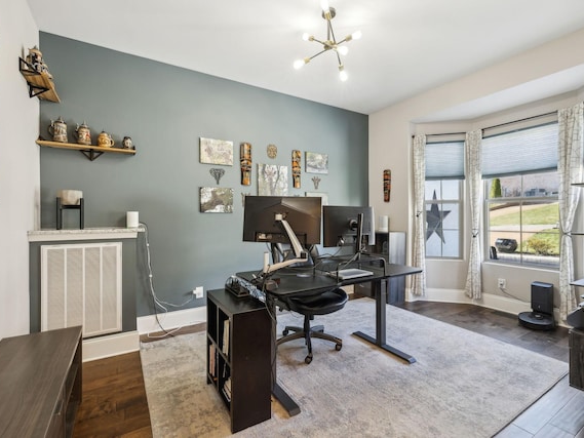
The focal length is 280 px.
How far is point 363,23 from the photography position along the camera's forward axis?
98.9 inches

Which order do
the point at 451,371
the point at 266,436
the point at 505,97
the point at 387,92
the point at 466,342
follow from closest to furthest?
1. the point at 266,436
2. the point at 451,371
3. the point at 466,342
4. the point at 505,97
5. the point at 387,92

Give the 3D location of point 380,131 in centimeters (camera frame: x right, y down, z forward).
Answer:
(147, -145, 469)

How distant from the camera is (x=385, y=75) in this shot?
3.47 meters

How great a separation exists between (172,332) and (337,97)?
3.74 metres

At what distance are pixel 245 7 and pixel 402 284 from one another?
3895 millimetres

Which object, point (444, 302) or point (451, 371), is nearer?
point (451, 371)

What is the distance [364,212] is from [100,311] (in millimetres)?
2466

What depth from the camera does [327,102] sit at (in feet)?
14.2

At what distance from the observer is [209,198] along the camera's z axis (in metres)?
3.45

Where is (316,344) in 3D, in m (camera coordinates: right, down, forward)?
(0.24, 1.23, 2.78)

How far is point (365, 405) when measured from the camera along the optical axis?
1.87 metres

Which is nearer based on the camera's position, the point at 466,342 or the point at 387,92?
the point at 466,342

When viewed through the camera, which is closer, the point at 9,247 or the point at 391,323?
the point at 9,247

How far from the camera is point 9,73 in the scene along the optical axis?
188cm

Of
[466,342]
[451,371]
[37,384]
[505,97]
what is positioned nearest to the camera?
[37,384]

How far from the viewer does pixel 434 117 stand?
159 inches

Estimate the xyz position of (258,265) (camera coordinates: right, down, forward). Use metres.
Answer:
(-0.46, 0.63, 3.87)

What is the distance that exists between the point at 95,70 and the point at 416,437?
402cm

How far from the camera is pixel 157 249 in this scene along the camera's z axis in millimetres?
3153

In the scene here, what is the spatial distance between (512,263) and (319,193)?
2.77 meters

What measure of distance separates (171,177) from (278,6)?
200 cm

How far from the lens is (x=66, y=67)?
2.75 m
